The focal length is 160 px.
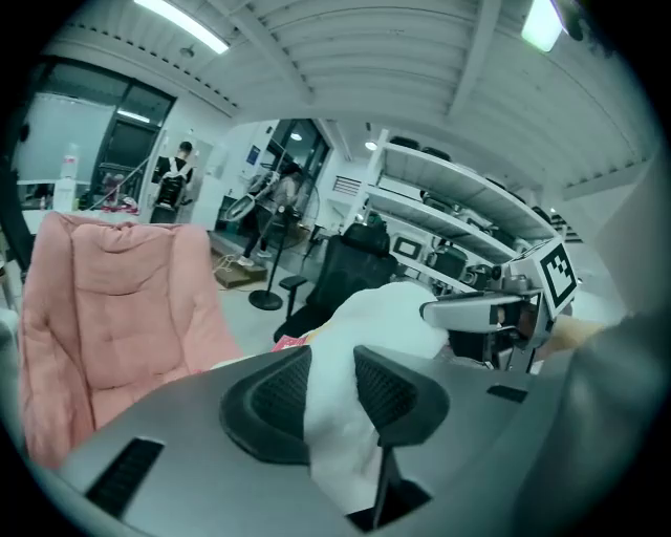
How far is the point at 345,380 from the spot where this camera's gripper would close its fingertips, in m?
0.03

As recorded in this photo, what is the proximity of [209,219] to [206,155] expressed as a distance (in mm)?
1184

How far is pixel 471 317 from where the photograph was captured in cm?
10.8

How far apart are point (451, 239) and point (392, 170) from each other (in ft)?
3.14

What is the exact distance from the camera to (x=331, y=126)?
14.534 feet

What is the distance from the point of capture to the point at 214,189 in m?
2.39

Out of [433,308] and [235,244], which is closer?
[433,308]

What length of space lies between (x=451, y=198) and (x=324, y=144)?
6.41 metres

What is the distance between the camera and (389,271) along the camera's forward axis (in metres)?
1.07

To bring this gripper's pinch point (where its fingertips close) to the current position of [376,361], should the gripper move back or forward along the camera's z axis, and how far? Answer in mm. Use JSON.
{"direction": "back", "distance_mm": 34}

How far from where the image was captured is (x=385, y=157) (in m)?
1.25

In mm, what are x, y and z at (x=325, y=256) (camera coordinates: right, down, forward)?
(-36, -104, 1133)

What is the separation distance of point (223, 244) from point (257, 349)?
2.13m

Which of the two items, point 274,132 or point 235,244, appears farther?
point 274,132

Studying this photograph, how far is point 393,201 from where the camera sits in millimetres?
1140

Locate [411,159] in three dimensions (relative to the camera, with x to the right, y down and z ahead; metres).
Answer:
(0.684, -0.939, 1.096)

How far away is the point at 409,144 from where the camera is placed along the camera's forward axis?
1.10 meters

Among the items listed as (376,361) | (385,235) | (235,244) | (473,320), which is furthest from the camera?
(235,244)

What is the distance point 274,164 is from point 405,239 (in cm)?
472.4

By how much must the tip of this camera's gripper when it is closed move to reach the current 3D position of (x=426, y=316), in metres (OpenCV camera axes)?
(0.085, -0.009, 0.028)

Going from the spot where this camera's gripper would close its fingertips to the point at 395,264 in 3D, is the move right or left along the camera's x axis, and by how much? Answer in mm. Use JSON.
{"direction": "right", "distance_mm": 450}

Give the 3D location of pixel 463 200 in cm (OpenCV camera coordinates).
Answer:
(138.3, -72.8, 128.4)

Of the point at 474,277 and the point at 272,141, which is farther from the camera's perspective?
the point at 272,141

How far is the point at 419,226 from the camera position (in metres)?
1.54

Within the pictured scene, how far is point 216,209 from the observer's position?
2.62 metres

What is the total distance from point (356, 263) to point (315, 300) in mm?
395

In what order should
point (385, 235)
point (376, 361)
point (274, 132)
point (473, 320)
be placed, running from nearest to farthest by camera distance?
point (376, 361), point (473, 320), point (385, 235), point (274, 132)
